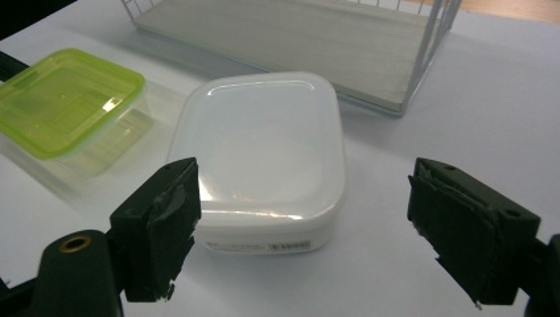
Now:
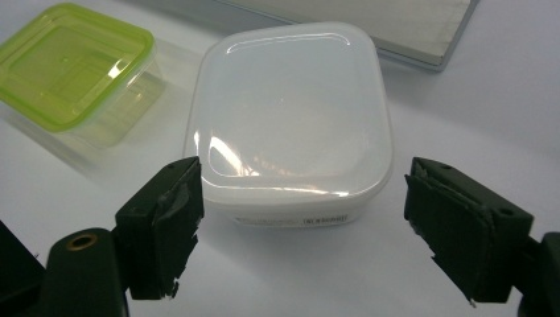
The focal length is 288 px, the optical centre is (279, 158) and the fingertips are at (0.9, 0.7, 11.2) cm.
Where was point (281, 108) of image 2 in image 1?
[252, 142]
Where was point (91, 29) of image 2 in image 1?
[90, 71]
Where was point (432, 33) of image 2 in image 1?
[392, 84]
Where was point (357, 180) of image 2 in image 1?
[313, 205]
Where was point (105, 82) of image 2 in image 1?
[96, 117]
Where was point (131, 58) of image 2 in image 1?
[123, 97]
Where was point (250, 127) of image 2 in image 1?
[223, 157]
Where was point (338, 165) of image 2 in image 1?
[298, 192]
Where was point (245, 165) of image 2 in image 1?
[217, 191]
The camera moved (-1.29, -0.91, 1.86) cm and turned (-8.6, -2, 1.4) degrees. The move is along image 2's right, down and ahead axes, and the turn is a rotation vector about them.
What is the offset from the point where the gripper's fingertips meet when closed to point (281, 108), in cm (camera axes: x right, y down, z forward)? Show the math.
Match in image 1: (252, 142)
Lens distortion: small
Without the rotation = (252, 142) rotated by (8.6, 2, -1.4) degrees = (261, 99)
Disparity in x = 261 − 281 = -20 px
Pixels from centre = 261 − 279 = -18 px
Depth = (focal length × move right − pixels from centre × move ahead) ÷ disparity = (288 × (-1.29) − (-18) × 1.86) ÷ (-20) = (-371.52 − (-33.48)) ÷ (-20) = -338.04 ÷ (-20) = 16.9 cm
Right of the camera = (x − centre x) × depth ÷ focal length = (281 − 279) × 16.9 ÷ 288 = 0.1 cm
Down from the camera = (y − centre y) × depth ÷ focal length = (108 − 158) × 16.9 ÷ 288 = -2.9 cm
Offset = (right, down, depth) − fingertips = (0.1, -2.9, 16.9) − (0.9, 0.7, 11.2) = (-0.8, -3.6, 5.7) cm
Between the fingers? no
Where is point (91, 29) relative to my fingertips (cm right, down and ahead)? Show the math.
Match in image 1: (90, 71)
Lens distortion: small
Without the rotation = (90, 71) rotated by (8.6, 2, -1.4) degrees = (91, 29)
Disparity in x = 91 − 91 = 0 px, too small to triangulate
Depth by eye ≈ 25.2 cm
Right of the camera ≈ -16.6 cm
Down from the camera ≈ -11.4 cm
Offset = (right, down, depth) − fingertips = (-16.6, -11.4, 25.2) − (0.9, 0.7, 11.2) = (-17.5, -12.1, 14.0) cm
Between the fingers? no
